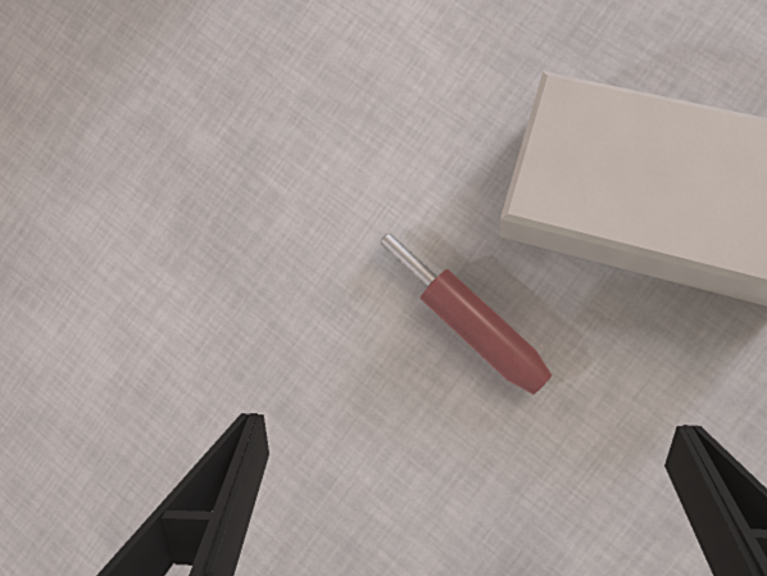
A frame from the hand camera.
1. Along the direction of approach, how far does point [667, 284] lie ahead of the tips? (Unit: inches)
about 2 inches
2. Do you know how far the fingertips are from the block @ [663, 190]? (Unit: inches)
about 3 inches
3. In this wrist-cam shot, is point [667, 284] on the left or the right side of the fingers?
right
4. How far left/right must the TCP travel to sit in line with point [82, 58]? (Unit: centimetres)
left: 11 centimetres
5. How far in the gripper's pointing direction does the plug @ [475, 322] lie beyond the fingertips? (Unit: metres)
about 0.04 metres
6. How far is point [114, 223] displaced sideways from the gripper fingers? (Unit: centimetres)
left: 10 centimetres
